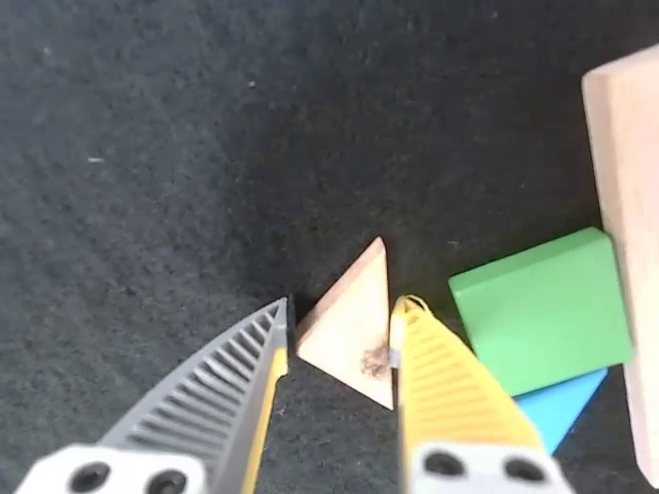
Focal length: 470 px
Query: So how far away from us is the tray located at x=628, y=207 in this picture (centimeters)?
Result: 9.8
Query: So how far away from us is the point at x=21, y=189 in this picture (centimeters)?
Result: 10.1
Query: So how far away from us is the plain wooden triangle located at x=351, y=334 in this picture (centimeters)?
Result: 11.2
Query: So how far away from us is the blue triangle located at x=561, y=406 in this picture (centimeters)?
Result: 11.7
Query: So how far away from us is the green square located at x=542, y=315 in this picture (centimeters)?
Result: 10.7
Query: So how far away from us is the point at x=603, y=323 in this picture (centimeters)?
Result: 10.8
